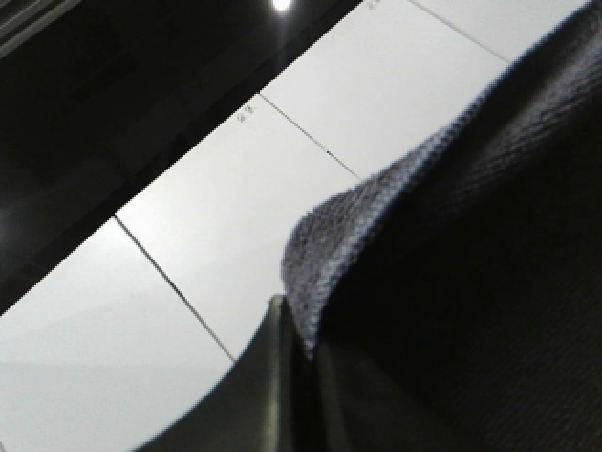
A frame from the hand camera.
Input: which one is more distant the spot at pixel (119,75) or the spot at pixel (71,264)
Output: The spot at pixel (119,75).
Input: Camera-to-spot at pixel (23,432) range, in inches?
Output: 31.0 inches.
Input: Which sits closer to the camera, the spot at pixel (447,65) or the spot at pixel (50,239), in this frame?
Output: The spot at pixel (447,65).
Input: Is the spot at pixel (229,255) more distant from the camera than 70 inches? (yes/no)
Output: No.
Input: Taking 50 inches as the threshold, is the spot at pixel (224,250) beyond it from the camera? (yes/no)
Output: No.
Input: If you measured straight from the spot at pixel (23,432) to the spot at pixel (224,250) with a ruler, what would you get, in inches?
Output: 17.7 inches.
